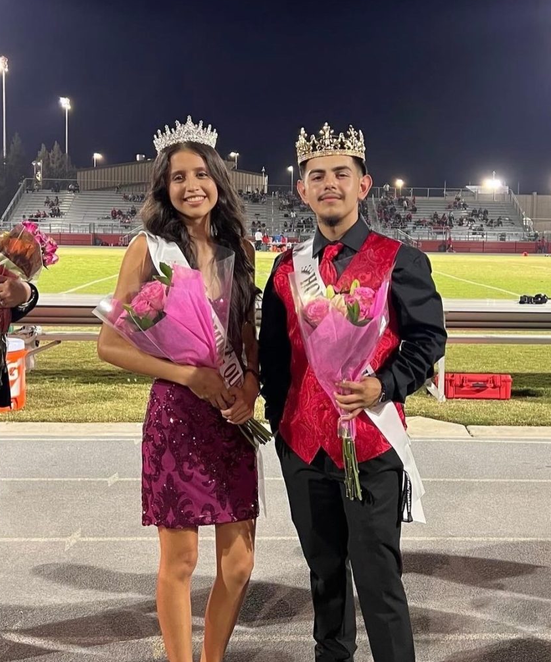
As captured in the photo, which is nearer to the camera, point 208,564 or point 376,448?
point 376,448

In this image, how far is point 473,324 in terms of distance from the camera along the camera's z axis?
992cm

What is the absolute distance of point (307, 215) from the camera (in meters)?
57.4

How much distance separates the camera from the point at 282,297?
275 cm

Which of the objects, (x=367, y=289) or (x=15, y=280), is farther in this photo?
(x=15, y=280)

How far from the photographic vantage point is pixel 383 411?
264cm

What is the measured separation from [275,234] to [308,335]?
51.6 metres

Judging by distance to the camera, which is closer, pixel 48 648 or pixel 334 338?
pixel 334 338

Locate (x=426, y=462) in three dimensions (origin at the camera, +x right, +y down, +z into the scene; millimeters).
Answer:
(1084, 947, 6261)

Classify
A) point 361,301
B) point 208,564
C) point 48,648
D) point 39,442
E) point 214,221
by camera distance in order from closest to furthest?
1. point 361,301
2. point 214,221
3. point 48,648
4. point 208,564
5. point 39,442

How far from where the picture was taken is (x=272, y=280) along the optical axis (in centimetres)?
279

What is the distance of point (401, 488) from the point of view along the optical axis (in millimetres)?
2725

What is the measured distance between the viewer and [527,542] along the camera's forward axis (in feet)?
15.2

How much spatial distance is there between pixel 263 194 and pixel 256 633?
60245mm

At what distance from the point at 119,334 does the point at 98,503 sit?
112 inches

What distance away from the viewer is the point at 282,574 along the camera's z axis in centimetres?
419

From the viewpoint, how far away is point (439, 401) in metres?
8.63

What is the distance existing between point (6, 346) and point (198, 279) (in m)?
0.93

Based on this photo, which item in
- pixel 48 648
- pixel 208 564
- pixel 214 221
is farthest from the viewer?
pixel 208 564

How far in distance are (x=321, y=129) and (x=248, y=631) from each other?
6.72 ft

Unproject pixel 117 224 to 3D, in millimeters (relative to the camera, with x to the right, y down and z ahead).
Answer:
(-10040, -6741, 55604)

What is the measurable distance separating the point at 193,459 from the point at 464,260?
4155 centimetres

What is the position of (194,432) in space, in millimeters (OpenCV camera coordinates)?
(-249, 312, 2700)
